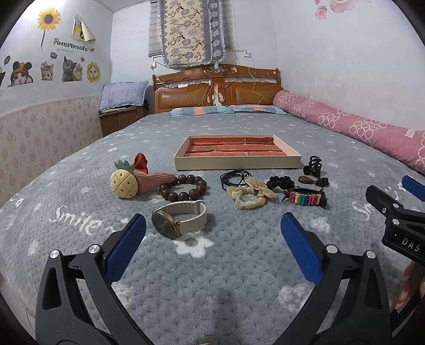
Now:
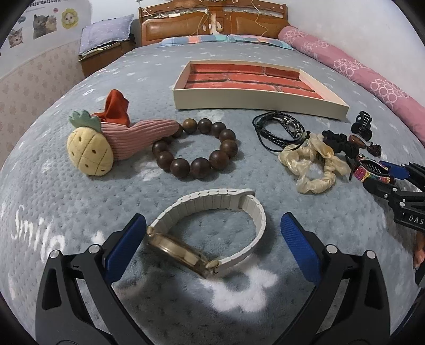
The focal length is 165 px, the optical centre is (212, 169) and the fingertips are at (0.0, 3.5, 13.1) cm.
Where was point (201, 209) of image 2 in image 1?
[180, 212]
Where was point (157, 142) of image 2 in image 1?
[163, 185]
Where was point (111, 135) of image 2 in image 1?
[138, 177]
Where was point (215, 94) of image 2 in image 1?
[202, 161]
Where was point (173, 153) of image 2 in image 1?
[170, 191]
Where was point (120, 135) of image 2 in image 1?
[143, 178]
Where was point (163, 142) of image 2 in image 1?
[166, 185]
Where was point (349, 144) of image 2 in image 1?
[289, 181]
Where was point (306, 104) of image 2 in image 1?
[265, 161]
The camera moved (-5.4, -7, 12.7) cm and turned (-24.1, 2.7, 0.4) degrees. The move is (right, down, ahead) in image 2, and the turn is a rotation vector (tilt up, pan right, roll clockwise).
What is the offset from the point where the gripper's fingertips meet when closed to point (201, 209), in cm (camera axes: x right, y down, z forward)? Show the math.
Match in image 1: (180, 212)
Lens distortion: small
Without the rotation = (180, 212) rotated by (24.1, -2.7, -0.4) degrees = (173, 142)
Disparity in y = 142 - 209 = -67 px
Pixels from centre = 142 - 169 = -27 px
Depth = (focal length * move down - pixels from centre * move ahead) / disparity = (165 * (-7) - (-27) * 12.7) / (-67) = (-1155 - (-342.9)) / (-67) = -812.1 / (-67) = 12.1 cm
Right of the camera = (x - centre x) * depth / focal length = (201 - 212) * 12.1 / 165 = -0.8 cm
Down from the camera = (y - centre y) * depth / focal length = (209 - 169) * 12.1 / 165 = 2.9 cm
Offset = (right, down, depth) - fingertips = (-0.8, 2.9, 12.1) - (0.0, 3.5, 13.1) = (-0.8, -0.6, -1.0) cm
Between the fingers? yes
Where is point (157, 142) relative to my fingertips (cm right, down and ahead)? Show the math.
Match in image 1: (163, 185)
Lens distortion: small
Without the rotation = (163, 185) rotated by (24.1, -2.7, -0.4) degrees = (151, 114)
Disparity in y = 114 - 142 = -28 px
Pixels from centre = 114 - 169 = -55 px
Depth = (focal length * move down - pixels from centre * move ahead) / disparity = (165 * (-7) - (-55) * 12.7) / (-28) = (-1155 - (-698.5)) / (-28) = -456.5 / (-28) = 16.3 cm
Right of the camera ~ -5.6 cm
Down from the camera ~ -2.8 cm
Offset = (right, down, depth) - fingertips = (-5.6, -2.8, 16.3) - (0.0, 3.5, 13.1) = (-5.6, -6.3, 3.2) cm
Between the fingers? no
